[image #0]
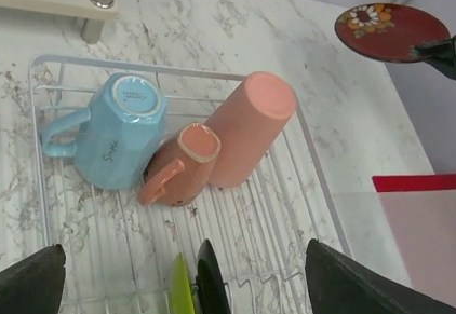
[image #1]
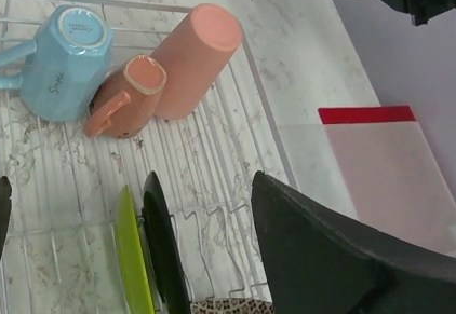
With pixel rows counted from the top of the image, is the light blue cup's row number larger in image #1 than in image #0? No
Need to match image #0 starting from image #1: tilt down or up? Up
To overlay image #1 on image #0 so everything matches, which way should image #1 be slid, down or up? Down
